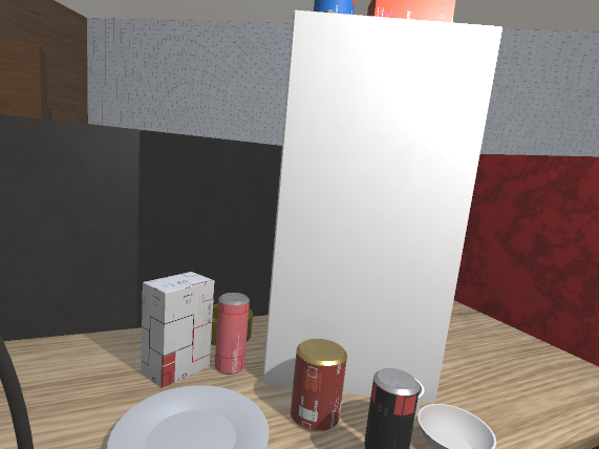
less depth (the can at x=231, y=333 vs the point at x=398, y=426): The point at x=398, y=426.
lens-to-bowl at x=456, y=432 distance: 55 cm.
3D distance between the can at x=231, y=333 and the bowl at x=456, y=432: 38 cm.
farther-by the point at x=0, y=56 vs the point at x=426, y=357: 110 cm.
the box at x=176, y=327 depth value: 59 cm.
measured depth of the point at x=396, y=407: 42 cm.
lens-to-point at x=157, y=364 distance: 59 cm.
